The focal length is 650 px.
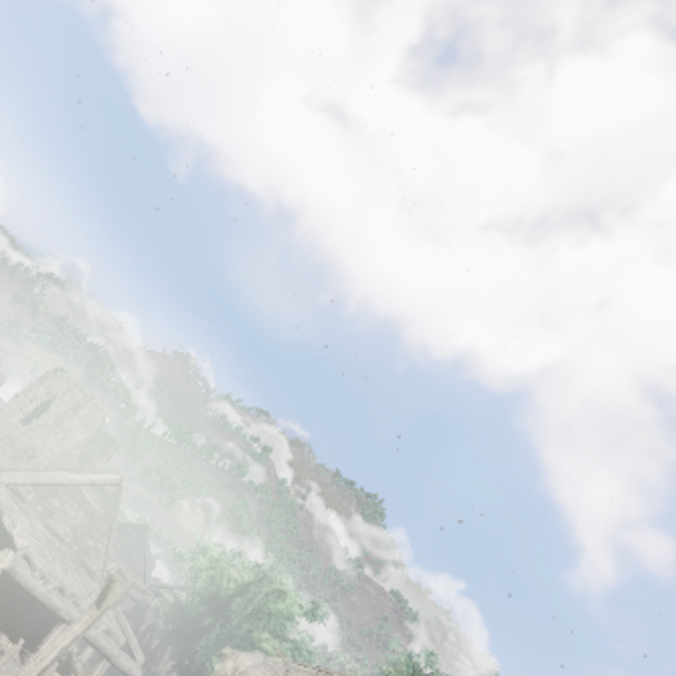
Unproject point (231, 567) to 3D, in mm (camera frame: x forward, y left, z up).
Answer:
(36823, 6394, -13242)

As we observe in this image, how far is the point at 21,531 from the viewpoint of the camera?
665 inches

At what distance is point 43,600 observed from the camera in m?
18.1

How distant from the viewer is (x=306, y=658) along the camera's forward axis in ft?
114

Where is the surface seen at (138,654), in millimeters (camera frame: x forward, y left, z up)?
(24951, 8090, -12640)

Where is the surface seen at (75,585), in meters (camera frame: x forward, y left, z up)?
(20.02, 8.62, -8.08)

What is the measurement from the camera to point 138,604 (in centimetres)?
4106

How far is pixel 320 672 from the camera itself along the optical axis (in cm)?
1485

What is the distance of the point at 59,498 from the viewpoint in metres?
20.5

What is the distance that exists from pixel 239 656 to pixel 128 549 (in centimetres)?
3890

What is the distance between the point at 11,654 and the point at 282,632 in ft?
65.2

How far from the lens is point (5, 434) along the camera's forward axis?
3743 centimetres

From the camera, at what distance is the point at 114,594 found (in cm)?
1328

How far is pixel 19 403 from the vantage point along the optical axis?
129 feet

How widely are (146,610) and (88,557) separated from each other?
20.9 meters
